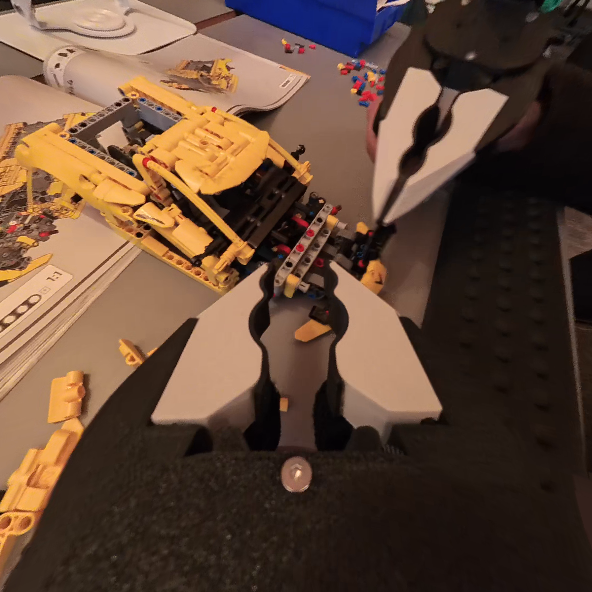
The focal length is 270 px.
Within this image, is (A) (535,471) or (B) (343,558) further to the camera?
(A) (535,471)

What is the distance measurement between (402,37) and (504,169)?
48.3cm

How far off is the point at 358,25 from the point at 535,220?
0.411 m

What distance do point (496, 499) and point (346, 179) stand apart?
28.9cm

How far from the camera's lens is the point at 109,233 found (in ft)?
0.682

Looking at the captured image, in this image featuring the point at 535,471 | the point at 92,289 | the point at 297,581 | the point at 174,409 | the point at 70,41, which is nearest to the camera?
the point at 297,581

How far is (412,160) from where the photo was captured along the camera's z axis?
6.98 inches

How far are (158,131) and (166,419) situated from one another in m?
0.254

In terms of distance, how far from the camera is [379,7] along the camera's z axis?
0.460m

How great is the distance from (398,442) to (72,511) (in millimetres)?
65

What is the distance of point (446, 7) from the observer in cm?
16.5

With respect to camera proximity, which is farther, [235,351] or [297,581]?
[235,351]

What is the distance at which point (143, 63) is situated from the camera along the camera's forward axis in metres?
0.313

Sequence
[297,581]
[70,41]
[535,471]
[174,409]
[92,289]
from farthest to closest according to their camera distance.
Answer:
[70,41], [92,289], [535,471], [174,409], [297,581]

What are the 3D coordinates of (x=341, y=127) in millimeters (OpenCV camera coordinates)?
(58, -217, 334)

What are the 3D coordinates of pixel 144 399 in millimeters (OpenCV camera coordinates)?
(-38, 26, 69)

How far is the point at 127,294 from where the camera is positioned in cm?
19.0

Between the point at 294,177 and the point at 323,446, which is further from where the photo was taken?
the point at 294,177

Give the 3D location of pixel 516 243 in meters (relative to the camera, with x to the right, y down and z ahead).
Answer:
(0.202, -0.048, 0.237)

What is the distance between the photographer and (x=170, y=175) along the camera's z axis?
15.4cm

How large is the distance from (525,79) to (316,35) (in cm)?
44.2

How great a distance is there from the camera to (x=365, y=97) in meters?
0.376

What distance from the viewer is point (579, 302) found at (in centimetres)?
33.9
